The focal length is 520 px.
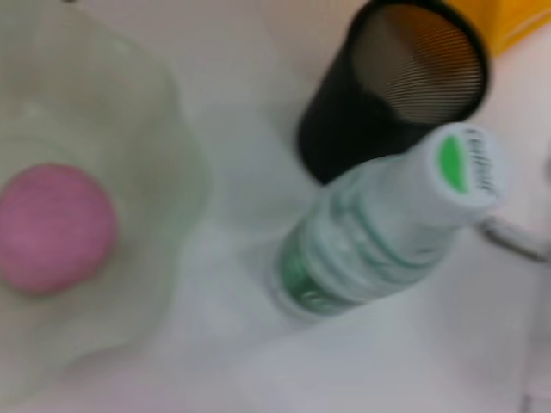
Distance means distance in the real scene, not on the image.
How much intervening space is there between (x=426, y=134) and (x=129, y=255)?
0.182 metres

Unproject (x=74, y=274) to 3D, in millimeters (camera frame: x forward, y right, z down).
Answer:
(270, -100, 34)

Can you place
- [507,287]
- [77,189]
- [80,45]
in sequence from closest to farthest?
[77,189] < [80,45] < [507,287]

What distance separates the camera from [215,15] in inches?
15.16

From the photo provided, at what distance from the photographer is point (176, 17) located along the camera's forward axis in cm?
37.8

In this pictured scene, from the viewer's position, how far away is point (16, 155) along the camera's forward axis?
0.322 metres

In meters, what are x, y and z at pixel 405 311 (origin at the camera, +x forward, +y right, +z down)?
(0.341, 0.088, 0.068)

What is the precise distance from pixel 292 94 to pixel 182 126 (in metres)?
0.101

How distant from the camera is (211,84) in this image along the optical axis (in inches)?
14.44

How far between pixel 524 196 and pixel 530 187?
0.010 metres

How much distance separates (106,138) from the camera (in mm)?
333

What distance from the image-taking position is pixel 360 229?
0.702 feet

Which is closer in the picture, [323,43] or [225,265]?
[225,265]

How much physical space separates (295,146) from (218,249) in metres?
0.093

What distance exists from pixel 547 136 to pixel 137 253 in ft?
1.054

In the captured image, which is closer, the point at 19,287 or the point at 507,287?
the point at 19,287

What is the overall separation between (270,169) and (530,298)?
19.9 cm

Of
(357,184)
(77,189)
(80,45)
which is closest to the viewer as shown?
(357,184)

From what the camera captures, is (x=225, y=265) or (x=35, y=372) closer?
(x=35, y=372)

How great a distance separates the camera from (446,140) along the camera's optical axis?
0.175 metres

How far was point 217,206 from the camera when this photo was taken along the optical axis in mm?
339

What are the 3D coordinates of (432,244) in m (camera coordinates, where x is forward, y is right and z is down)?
(0.208, 0.064, 0.015)

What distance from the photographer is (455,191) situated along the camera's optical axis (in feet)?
0.560
